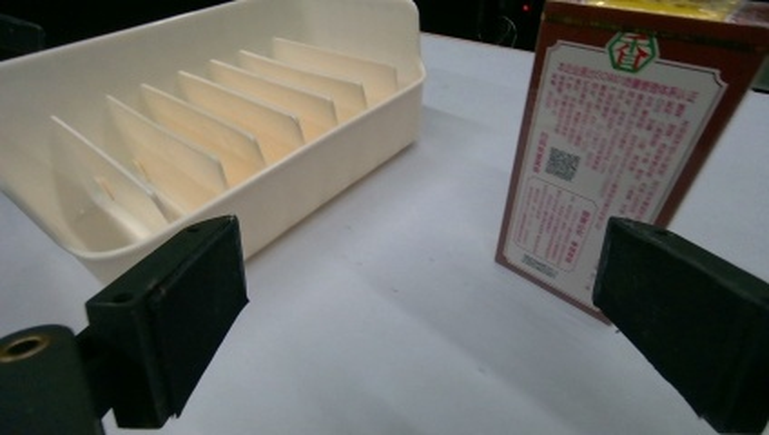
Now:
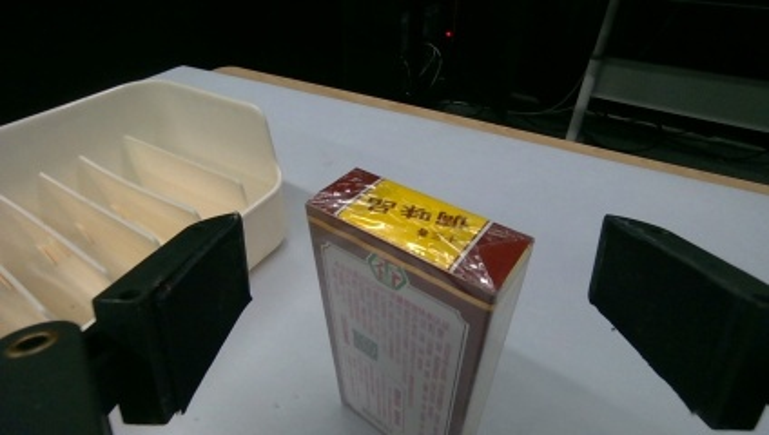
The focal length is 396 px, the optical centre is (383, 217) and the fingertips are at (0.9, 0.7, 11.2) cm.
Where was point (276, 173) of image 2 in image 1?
[419, 68]
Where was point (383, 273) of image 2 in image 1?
[625, 56]
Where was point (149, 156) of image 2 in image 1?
[298, 54]
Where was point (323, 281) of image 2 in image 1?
[533, 96]
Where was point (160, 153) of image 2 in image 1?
[311, 49]
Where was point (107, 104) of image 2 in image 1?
[264, 4]
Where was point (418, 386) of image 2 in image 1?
[619, 196]
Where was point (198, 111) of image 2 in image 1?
[345, 12]
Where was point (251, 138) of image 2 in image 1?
[398, 35]
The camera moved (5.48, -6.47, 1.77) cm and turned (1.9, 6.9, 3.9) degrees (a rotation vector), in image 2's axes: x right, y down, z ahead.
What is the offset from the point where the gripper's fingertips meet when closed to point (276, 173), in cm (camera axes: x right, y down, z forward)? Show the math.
Same point in image 1: (419, 68)
Lens distortion: small
Without the rotation = (419, 68) rotated by (-1.9, -6.9, -3.9) degrees = (361, 83)
Disparity in y = 83 - 173 = -90 px
Pixels from centre = 83 - 217 = -134 px
Depth = (focal length · move down - pixels from centre · move ahead) / disparity = (396 · (-6.47) - (-134) · 1.77) / (-90) = (-2562.12 - (-237.18)) / (-90) = -2324.94 / (-90) = 25.8 cm
Right of the camera = (x - centre x) · depth / focal length = (276 - 383) · 25.8 / 396 = -7.0 cm
Down from the camera = (y - centre y) · depth / focal length = (173 - 217) · 25.8 / 396 = -2.9 cm
Offset = (right, down, depth) - fingertips = (-7.0, -2.9, 25.8) - (0.9, 0.7, 11.2) = (-7.9, -3.6, 14.6) cm
Between the fingers? no
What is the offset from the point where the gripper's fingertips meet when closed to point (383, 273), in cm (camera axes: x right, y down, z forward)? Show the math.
Same point in image 1: (625, 56)
Lens distortion: small
Without the rotation = (625, 56) rotated by (-1.9, -6.9, -3.9) degrees = (551, 67)
Disparity in y = 67 - 273 = -206 px
Pixels from centre = 67 - 217 = -150 px
Depth = (focal length · move down - pixels from centre · move ahead) / disparity = (396 · (-6.47) - (-150) · 1.77) / (-206) = (-2562.12 - (-265.5)) / (-206) = -2296.62 / (-206) = 11.1 cm
Right of the camera = (x - centre x) · depth / focal length = (383 - 383) · 11.1 / 396 = 0.0 cm
Down from the camera = (y - centre y) · depth / focal length = (273 - 217) · 11.1 / 396 = 1.6 cm
Offset = (right, down, depth) - fingertips = (0.0, 1.6, 11.1) - (0.9, 0.7, 11.2) = (-0.9, 0.9, -0.1) cm
Between the fingers? yes
